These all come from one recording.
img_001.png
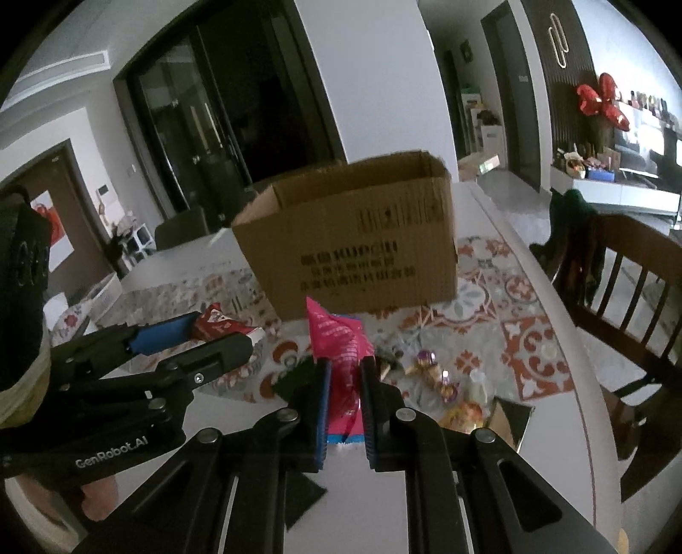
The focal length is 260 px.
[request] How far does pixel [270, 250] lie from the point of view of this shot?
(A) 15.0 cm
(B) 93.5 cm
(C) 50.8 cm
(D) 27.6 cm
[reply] (D) 27.6 cm
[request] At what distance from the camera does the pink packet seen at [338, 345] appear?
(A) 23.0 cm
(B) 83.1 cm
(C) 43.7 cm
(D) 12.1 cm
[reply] (D) 12.1 cm
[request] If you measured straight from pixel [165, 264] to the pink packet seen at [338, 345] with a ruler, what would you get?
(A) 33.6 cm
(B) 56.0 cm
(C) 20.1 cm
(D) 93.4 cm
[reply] (D) 93.4 cm
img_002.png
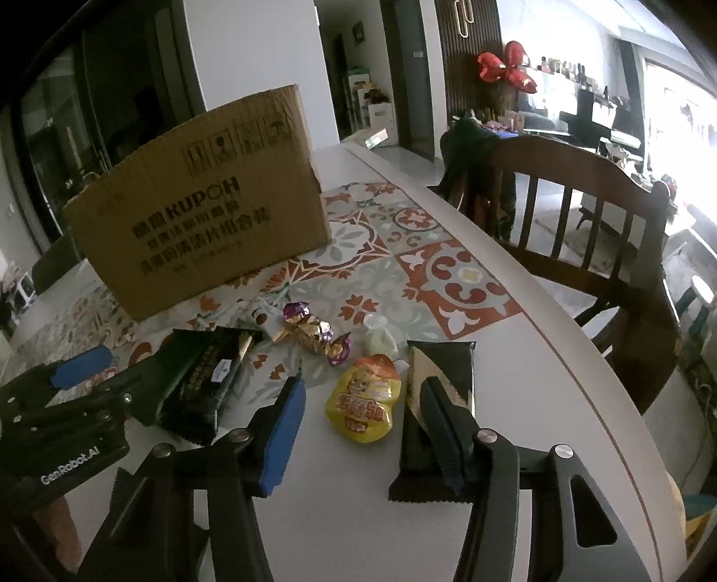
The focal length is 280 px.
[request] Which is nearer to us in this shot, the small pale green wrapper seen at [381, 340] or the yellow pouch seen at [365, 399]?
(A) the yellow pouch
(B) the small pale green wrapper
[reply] (A) the yellow pouch
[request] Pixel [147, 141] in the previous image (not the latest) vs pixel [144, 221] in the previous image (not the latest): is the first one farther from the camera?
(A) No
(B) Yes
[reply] (A) No
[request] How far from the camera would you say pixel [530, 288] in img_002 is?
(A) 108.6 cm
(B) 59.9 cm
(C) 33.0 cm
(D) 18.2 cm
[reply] (D) 18.2 cm
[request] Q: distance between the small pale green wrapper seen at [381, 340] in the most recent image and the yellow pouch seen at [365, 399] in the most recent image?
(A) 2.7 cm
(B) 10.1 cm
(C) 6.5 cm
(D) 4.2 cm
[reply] (D) 4.2 cm
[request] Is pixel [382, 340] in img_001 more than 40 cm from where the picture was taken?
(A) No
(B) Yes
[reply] (A) No
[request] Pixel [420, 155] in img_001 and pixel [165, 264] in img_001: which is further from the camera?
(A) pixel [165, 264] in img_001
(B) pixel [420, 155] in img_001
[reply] (A) pixel [165, 264] in img_001
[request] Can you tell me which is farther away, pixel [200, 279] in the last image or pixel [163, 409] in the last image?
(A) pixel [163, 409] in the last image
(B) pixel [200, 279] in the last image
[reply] (B) pixel [200, 279] in the last image
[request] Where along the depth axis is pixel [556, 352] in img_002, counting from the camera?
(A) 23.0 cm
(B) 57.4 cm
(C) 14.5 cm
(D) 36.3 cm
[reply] (C) 14.5 cm
